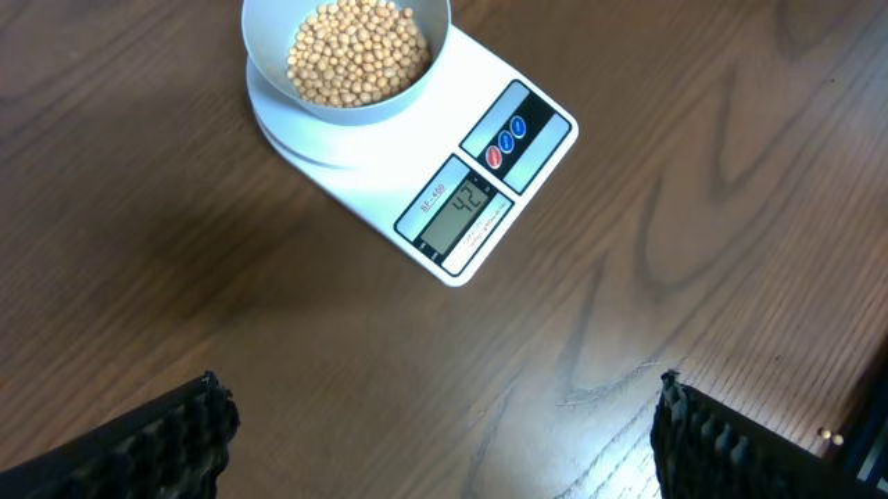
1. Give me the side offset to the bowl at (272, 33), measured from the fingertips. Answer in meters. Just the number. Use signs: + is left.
+0.11
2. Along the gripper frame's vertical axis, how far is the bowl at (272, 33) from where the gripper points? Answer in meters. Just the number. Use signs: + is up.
+0.07
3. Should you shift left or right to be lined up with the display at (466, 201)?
right
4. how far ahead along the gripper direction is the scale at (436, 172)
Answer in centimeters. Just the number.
23
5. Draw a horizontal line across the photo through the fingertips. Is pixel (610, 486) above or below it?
below
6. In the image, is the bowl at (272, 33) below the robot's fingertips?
no
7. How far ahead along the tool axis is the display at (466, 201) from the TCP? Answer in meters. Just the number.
0.22
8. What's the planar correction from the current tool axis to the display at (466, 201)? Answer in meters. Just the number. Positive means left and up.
(-0.01, -0.03)
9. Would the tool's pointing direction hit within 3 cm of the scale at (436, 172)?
yes
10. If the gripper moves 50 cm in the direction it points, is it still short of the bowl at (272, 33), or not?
no
